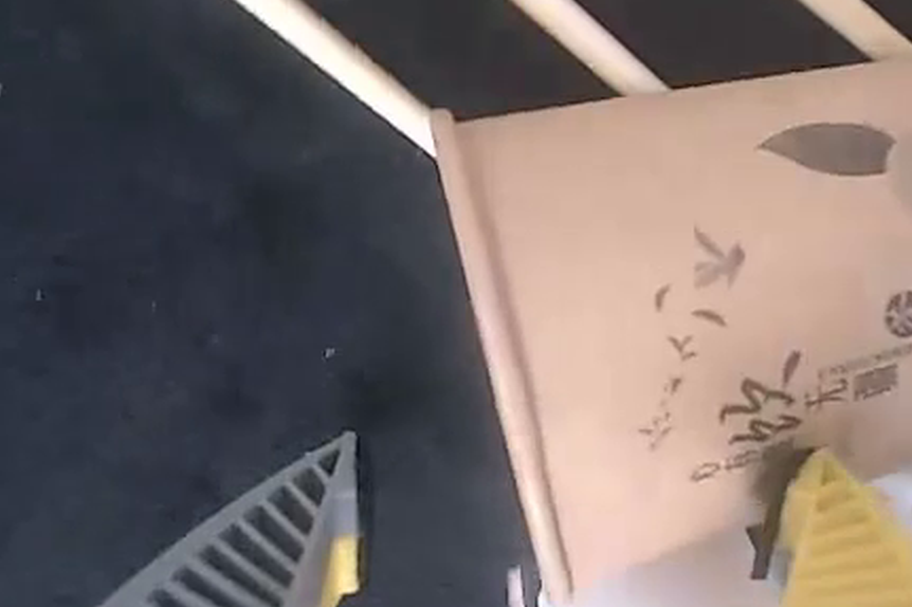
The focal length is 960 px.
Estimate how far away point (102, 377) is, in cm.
18.1
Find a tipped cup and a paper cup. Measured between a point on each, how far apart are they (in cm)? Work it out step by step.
Tipped cup: at (786, 271), depth ≈ 14.2 cm
Paper cup: at (809, 316), depth ≈ 14.4 cm
Difference across the image ≈ 0.8 cm
Depth difference = 14.4 - 14.2 = 0.2 cm
Straight-line distance = √(difference across the image² + depth difference²) = √(0.8² + 0.2²) = 0.8 cm
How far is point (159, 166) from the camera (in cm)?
16.4
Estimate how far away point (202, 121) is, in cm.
16.2
